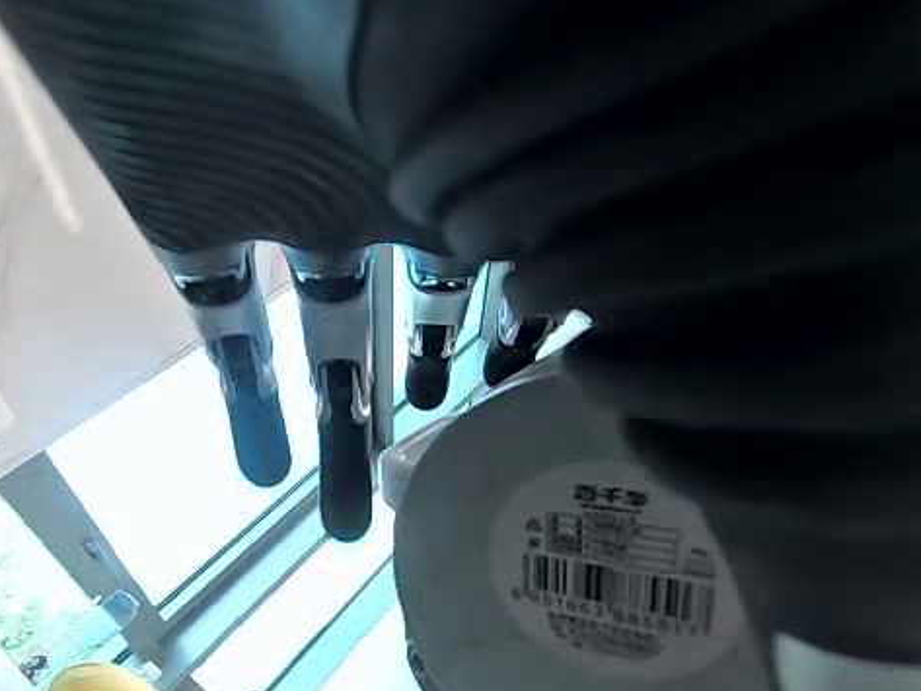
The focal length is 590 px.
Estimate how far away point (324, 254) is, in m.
0.094
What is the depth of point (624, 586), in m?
0.105
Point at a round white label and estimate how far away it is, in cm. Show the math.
Pixel: (610, 567)
Endpoints: (557, 468), (661, 675)
Apparent size = sqrt((661 - 557)^2 + (675 - 468)^2) = 232 px
True size: about 4.1 cm
Depth = focal length * true size / apparent size = 590 * 4.1 / 232 = 10.4 cm
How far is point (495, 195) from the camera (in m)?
0.064
